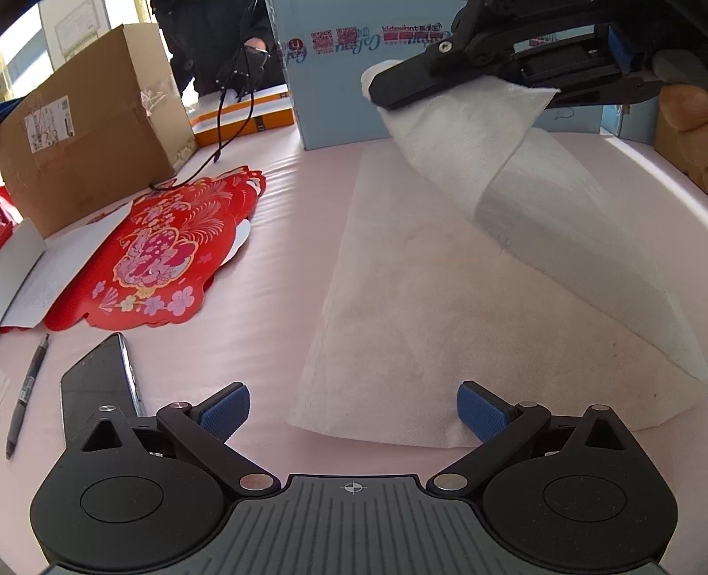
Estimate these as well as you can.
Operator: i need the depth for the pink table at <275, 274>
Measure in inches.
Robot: 9.6 in
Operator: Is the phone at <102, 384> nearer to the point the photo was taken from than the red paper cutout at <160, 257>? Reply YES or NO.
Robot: YES
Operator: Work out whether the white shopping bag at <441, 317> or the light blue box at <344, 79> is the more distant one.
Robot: the light blue box
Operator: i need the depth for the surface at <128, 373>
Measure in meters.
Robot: 0.185 m
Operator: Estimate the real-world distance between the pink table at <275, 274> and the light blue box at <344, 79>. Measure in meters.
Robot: 0.273 m
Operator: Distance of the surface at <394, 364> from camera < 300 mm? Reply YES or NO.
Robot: YES
